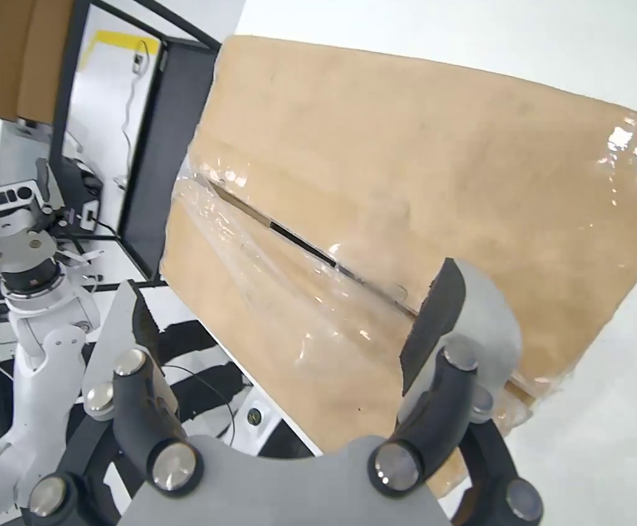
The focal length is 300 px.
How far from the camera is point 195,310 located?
0.281 meters

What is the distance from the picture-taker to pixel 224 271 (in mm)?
256

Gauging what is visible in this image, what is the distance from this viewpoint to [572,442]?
269 mm

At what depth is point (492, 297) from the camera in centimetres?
8.5

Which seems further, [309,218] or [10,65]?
[10,65]

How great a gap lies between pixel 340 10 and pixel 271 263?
14.48 inches

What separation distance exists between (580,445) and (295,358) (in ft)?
0.881

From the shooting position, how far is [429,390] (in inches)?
2.84

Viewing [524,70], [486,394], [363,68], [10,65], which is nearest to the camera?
[486,394]

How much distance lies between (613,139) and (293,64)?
0.192 meters

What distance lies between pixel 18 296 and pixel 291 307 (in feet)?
1.190

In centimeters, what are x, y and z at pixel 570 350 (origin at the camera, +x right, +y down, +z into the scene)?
(11.1, 3.9, 13.5)

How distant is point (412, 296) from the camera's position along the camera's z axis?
17.5 cm

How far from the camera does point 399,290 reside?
7.04 inches

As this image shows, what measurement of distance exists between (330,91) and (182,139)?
2.746ft

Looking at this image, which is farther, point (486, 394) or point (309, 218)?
point (309, 218)

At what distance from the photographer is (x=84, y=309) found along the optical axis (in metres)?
0.397

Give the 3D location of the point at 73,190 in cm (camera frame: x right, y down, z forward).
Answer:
(-132.9, -37.8, 148.0)

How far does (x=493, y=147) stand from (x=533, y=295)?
0.238 feet

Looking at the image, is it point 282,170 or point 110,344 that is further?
point 282,170

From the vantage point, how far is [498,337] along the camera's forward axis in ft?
0.259

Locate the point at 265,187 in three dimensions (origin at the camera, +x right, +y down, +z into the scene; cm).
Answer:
(-4.3, -5.5, 22.8)

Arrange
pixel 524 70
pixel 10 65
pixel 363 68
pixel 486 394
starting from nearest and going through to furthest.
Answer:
pixel 486 394 < pixel 363 68 < pixel 524 70 < pixel 10 65
